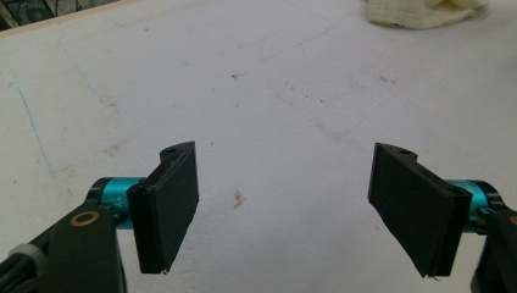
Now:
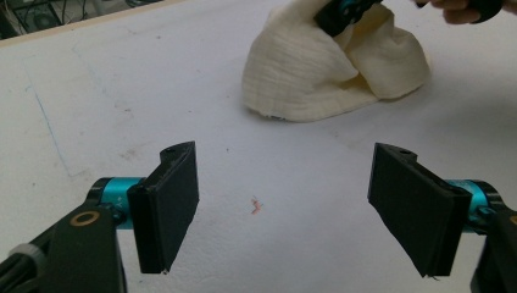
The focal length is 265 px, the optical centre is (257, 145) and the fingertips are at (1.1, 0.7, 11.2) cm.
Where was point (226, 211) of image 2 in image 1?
[208, 206]
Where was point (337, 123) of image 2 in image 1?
[324, 116]
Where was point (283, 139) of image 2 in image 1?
[268, 133]
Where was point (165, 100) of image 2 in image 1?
[150, 94]
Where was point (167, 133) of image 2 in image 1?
[152, 128]
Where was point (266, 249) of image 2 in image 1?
[247, 244]
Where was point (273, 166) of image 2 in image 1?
[257, 160]
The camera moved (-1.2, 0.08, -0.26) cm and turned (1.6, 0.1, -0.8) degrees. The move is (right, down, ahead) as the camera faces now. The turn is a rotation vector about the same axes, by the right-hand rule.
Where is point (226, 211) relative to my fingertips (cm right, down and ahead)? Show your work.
Same point in image 1: (208, 206)
Lens distortion: small
Without the rotation = (208, 206) rotated by (-1.6, -0.1, 0.8) degrees = (206, 213)
Parallax in x = 206 - 226 = -20 px
Pixels from centre = 206 - 257 = -51 px
Depth = (focal length * move right - pixels from centre * move ahead) / parallax = (265 * (-1.2) - (-51) * (-0.26)) / (-20) = (-318 - 13.26) / (-20) = -331.26 / (-20) = 16.6 cm
Right of the camera = (x - centre x) * depth / focal length = (226 - 257) * 16.6 / 265 = -1.9 cm
Down from the camera = (y - centre y) * depth / focal length = (211 - 145) * 16.6 / 265 = 4.1 cm
Offset = (right, down, depth) - fingertips = (-1.9, 4.1, 16.6) - (1.1, 0.7, 11.2) = (-3.0, 3.4, 5.4) cm
Between the fingers? no
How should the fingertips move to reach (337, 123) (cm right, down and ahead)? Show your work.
Same point in image 1: (324, 116)
Lens distortion: small
Without the rotation = (324, 116) rotated by (-1.6, -0.1, 0.8) degrees = (324, 124)
Parallax in x = 324 - 337 = -13 px
Pixels from centre = 324 - 257 = 67 px
Depth = (focal length * move right - pixels from centre * move ahead) / parallax = (265 * (-1.2) - 67 * (-0.26)) / (-13) = (-318 - (-17.42)) / (-13) = -300.58 / (-13) = 23.1 cm
Right of the camera = (x - centre x) * depth / focal length = (337 - 257) * 23.1 / 265 = 7.0 cm
Down from the camera = (y - centre y) * depth / focal length = (123 - 145) * 23.1 / 265 = -1.9 cm
Offset = (right, down, depth) - fingertips = (7.0, -1.9, 23.1) - (1.1, 0.7, 11.2) = (5.9, -2.6, 11.9) cm
Between the fingers? no
